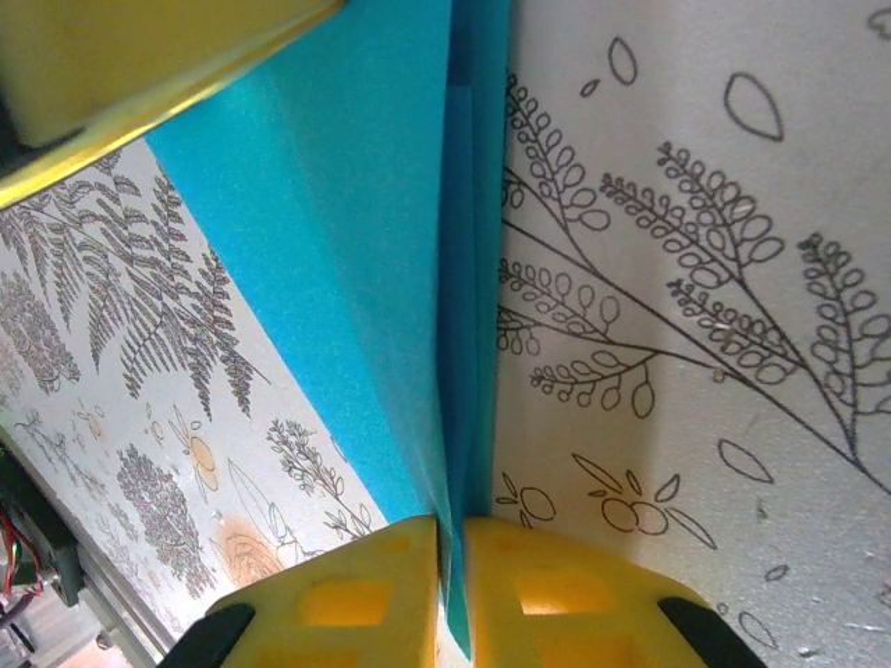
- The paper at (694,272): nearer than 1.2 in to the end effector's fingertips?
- No.
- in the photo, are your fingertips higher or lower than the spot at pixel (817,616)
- Higher.
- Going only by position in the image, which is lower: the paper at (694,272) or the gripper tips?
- The gripper tips.
